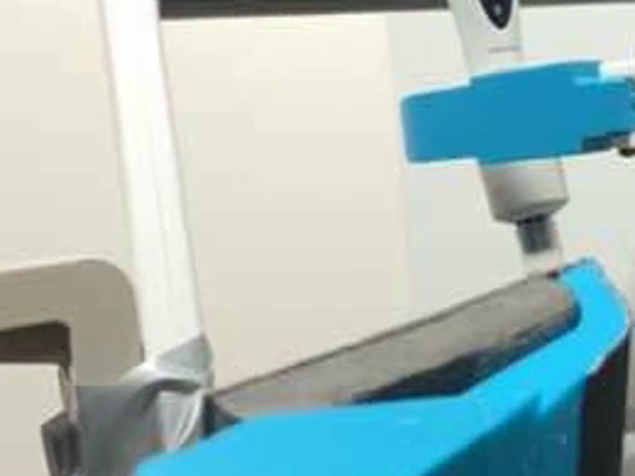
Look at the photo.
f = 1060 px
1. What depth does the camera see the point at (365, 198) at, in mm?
approximately 944 mm
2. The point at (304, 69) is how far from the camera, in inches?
approximately 36.7 in
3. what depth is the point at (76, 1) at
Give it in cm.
approximately 88.9 cm
